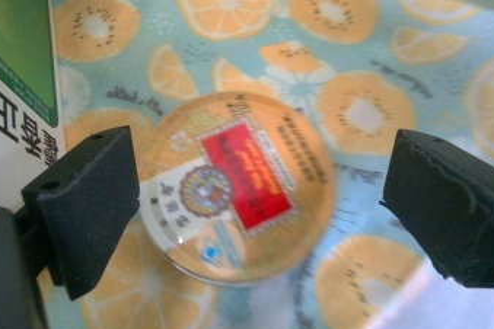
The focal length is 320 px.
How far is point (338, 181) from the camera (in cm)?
13.0
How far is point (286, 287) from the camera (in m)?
0.12
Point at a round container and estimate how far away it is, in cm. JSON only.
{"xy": [236, 192], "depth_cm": 11.0}
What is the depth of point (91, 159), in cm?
7.3
